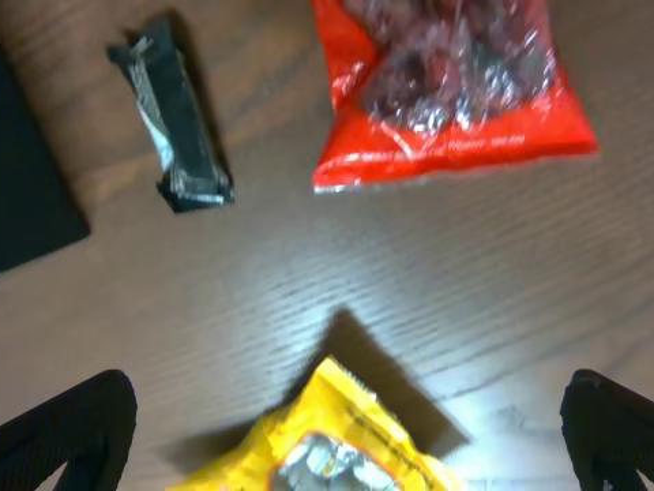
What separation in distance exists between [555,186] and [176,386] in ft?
0.751

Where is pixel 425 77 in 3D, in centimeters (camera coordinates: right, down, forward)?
(3.6, -6.1, 15.8)

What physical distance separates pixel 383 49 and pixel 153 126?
0.347ft

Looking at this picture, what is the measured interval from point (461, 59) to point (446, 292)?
0.110m

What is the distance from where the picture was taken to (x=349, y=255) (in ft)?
0.720

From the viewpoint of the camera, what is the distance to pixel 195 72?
206mm

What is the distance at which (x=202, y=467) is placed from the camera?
0.276 m

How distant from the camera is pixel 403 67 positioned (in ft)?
0.528

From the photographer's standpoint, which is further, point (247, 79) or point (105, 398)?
point (247, 79)

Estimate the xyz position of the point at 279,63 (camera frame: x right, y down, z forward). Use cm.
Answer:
(-2.1, -8.2, 19.9)

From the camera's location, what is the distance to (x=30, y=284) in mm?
257

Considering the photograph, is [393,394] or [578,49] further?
[393,394]

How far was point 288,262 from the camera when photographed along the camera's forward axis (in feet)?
0.743

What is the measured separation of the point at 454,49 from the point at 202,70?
0.378ft

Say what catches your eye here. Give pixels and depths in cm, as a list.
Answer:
- red packet (451,89): 15.7 cm
- yellow packet (322,450): 22.2 cm

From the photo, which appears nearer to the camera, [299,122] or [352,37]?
[352,37]

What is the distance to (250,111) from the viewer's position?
20.7 cm

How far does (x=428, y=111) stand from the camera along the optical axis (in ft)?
0.528
